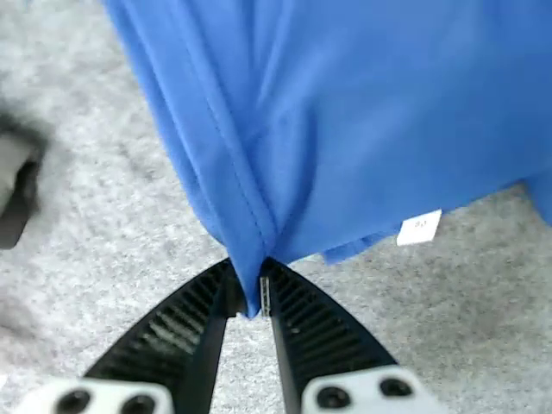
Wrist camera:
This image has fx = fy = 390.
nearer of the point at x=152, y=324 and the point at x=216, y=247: point at x=152, y=324
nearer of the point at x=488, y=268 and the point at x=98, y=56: point at x=98, y=56
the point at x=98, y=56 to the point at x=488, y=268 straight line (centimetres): 17.6
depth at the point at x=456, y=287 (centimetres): 17.4
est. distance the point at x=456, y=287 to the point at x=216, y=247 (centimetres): 10.7
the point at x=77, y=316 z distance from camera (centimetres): 18.3
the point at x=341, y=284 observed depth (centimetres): 17.4
